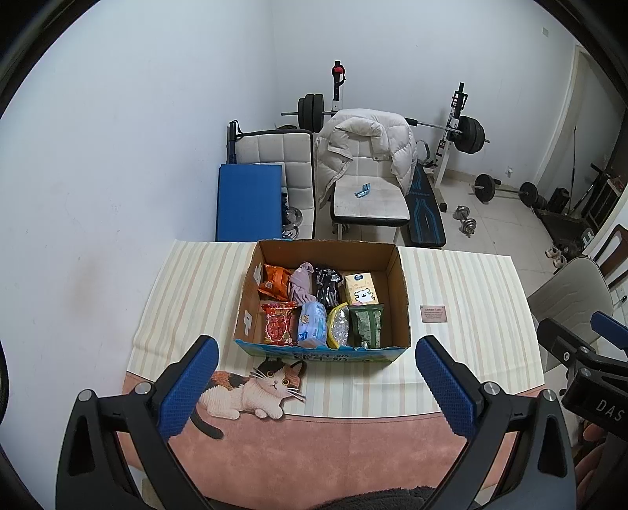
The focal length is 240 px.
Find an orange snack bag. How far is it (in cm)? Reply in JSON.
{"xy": [274, 281], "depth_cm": 56.5}
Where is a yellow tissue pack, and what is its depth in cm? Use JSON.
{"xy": [361, 289], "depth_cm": 54.7}
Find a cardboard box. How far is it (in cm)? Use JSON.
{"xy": [398, 286], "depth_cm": 51.5}
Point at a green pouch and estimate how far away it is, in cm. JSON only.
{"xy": [366, 324], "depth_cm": 48.6}
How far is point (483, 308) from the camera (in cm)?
56.0
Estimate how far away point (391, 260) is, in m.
0.582
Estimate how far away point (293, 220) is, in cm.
118.5
